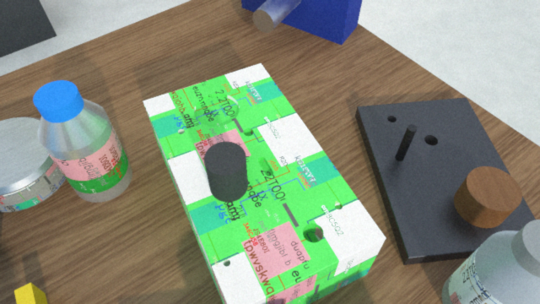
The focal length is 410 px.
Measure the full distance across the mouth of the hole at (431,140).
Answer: Around 1.3 centimetres.
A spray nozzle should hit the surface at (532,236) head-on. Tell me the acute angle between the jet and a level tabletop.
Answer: Around 90 degrees.
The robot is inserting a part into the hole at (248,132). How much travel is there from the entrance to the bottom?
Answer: Around 0.5 centimetres.
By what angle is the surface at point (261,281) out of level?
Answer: Around 0 degrees.
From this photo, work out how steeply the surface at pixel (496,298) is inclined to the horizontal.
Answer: Around 89 degrees.
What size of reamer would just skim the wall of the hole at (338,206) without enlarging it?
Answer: Around 0.5 centimetres.
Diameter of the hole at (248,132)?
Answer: Around 0.8 centimetres.
